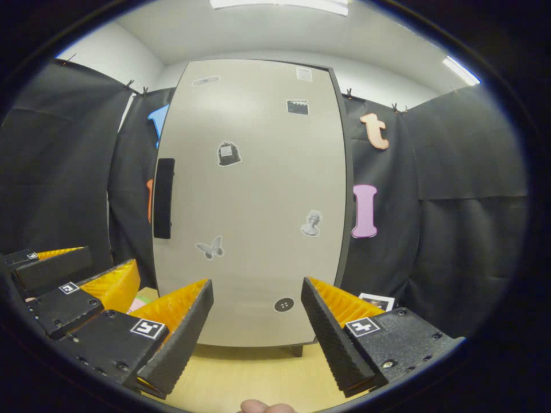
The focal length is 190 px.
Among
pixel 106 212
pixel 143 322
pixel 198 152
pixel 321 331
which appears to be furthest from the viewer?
pixel 106 212

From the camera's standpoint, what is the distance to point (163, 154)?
0.238m

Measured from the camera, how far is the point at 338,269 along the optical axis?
1.002ft

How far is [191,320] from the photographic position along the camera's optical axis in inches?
3.26

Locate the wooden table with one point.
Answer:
[251, 378]

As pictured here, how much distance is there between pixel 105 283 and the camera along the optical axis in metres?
0.073

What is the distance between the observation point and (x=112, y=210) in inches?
33.28

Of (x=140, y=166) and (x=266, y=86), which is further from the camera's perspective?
(x=140, y=166)

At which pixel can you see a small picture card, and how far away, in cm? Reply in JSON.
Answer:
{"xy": [378, 301], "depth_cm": 56.6}

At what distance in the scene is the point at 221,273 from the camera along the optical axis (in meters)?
0.262

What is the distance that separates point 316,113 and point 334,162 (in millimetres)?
113

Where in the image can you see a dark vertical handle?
(163, 198)

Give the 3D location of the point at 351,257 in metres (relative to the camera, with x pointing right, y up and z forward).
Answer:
(0.410, -0.302, 0.888)

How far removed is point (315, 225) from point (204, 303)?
0.222 m

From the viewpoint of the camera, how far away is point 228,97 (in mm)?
263

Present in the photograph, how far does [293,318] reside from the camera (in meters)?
0.288

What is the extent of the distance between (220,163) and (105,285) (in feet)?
0.772

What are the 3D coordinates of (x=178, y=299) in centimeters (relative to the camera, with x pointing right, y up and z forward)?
(-6.5, -7.4, 9.9)

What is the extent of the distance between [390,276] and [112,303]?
1.252 metres

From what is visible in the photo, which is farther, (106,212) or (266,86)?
(106,212)
